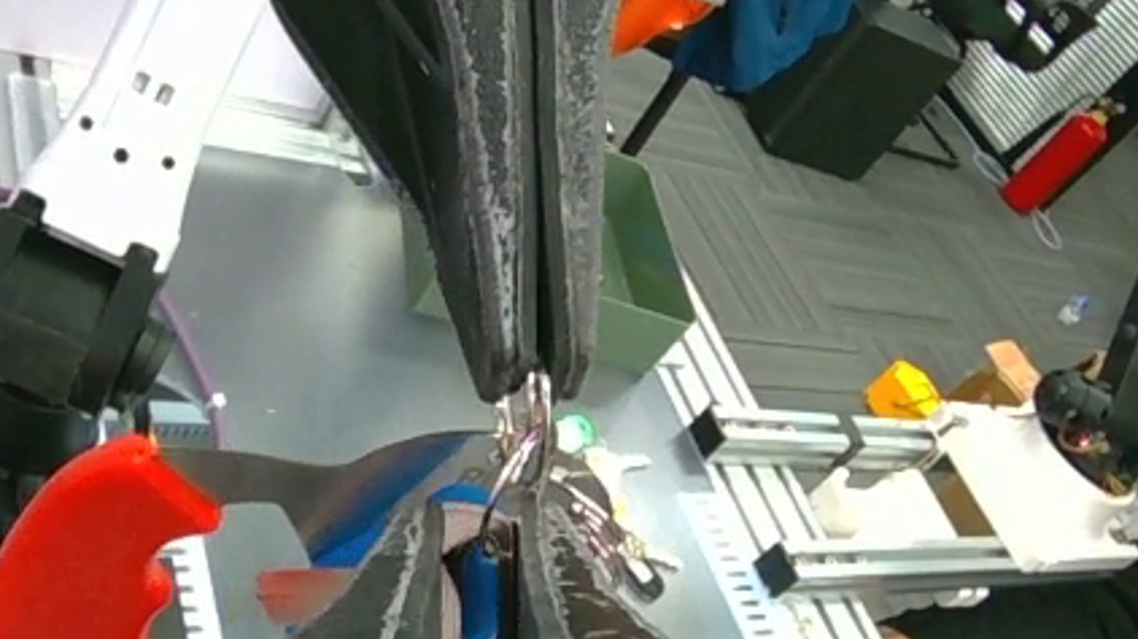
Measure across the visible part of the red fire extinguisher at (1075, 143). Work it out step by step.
Physical size ≈ 44.6 cm
Endpoints: (1011, 208), (1114, 105)
Apparent size = √((1114 - 1011)² + (208 - 105)²) = 146 px
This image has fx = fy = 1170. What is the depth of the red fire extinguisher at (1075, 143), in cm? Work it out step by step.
Depth = focal length · physical size / apparent size = 1170 · 44.6 / 146 = 357.4 cm
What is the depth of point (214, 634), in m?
0.553
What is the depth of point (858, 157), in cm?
330.8
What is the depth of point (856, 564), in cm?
79.0
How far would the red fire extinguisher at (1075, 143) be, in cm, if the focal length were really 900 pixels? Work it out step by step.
Depth = focal length · physical size / apparent size = 900 · 44.6 / 146 = 274.9 cm
